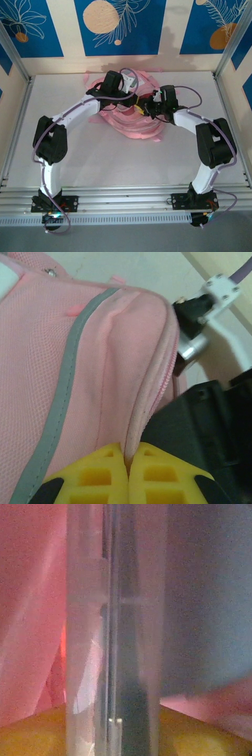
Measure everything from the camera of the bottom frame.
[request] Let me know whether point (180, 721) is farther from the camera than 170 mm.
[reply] no
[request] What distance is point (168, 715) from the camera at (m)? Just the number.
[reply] 0.082
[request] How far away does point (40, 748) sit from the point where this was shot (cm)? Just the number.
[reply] 6.6
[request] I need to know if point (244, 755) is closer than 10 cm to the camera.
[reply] yes
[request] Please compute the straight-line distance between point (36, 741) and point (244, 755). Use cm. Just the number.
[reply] 4.5
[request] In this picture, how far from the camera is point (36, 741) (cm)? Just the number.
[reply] 6.9
